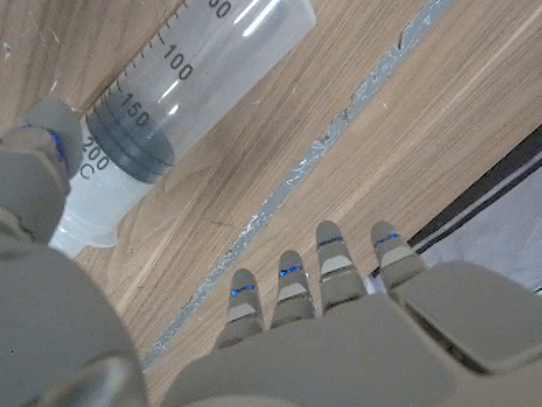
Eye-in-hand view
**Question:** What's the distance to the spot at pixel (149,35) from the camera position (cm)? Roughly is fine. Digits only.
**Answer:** 21

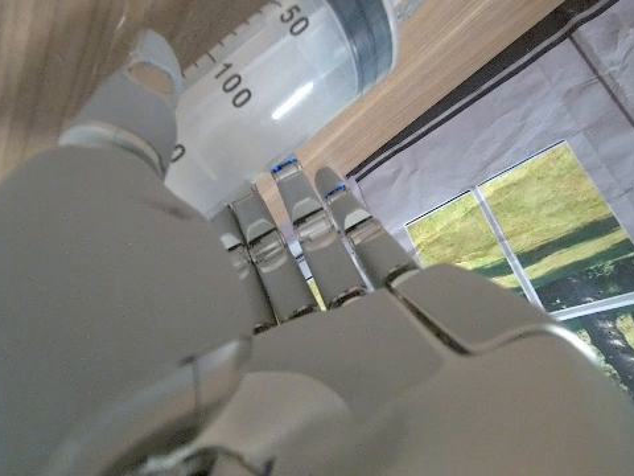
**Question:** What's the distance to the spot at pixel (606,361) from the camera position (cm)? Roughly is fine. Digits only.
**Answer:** 41

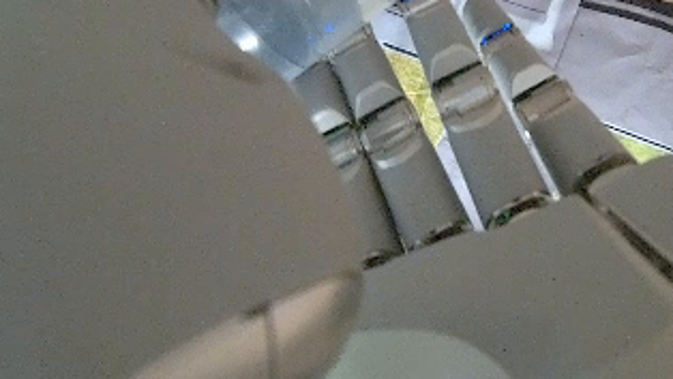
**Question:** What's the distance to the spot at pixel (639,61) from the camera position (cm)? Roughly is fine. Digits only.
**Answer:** 45

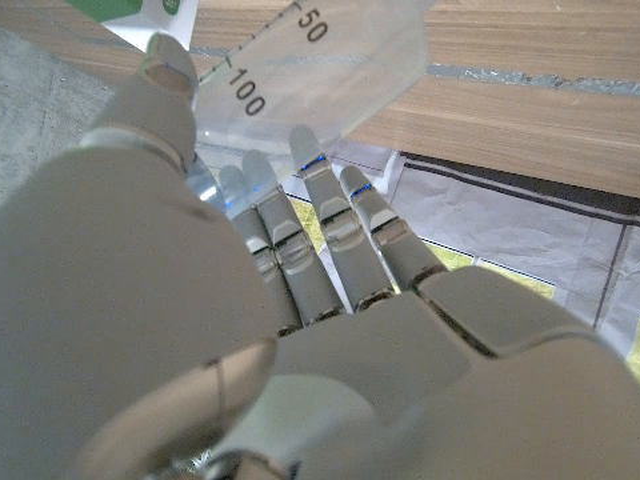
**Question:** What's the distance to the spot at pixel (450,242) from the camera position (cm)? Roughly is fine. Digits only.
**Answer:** 51

